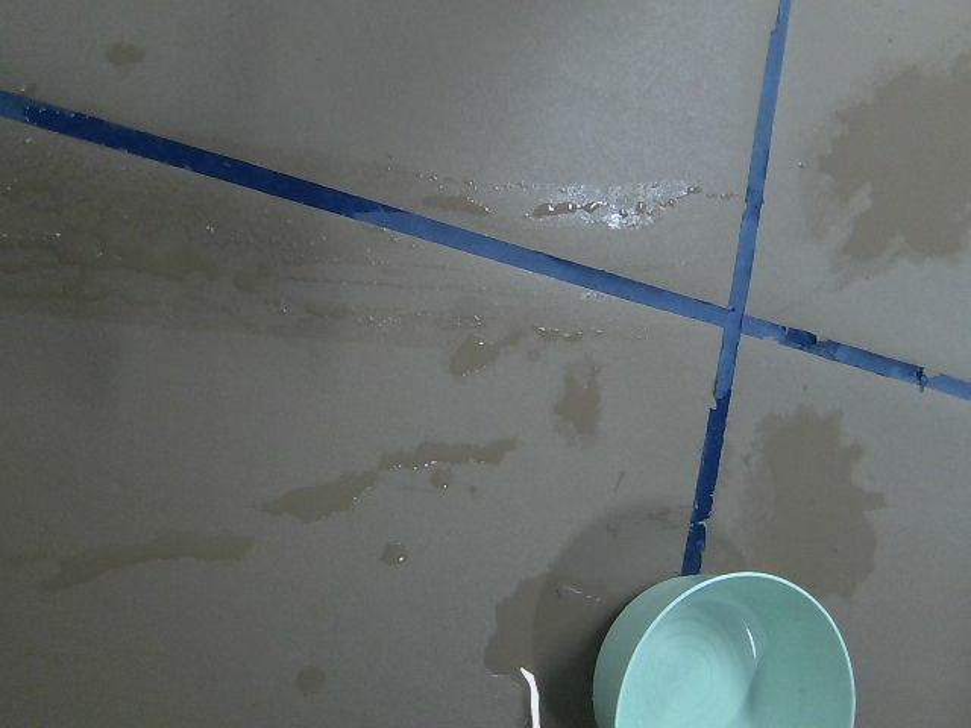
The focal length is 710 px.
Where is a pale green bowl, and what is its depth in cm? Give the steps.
Position in the image: (733, 651)
Edges: (601, 649), (845, 649)
Size in the image = 845 - 601 = 244 px
Physical size ≈ 10.9 cm
Distance = focal length · physical size / size in the image = 710 · 10.9 / 244 = 31.7 cm
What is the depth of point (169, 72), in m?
0.28
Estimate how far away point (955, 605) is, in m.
0.39
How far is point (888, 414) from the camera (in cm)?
38.1
